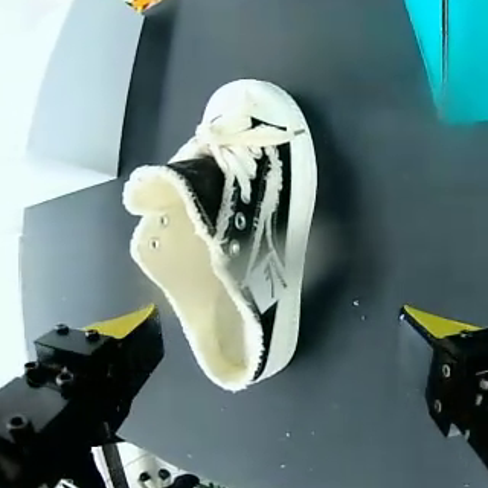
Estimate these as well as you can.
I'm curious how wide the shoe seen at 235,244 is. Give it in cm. 12.7 cm.
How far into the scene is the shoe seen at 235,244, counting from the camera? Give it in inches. 7.5 in.
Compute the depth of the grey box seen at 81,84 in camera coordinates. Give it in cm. 33.6 cm.
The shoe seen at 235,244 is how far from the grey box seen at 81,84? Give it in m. 0.325 m.
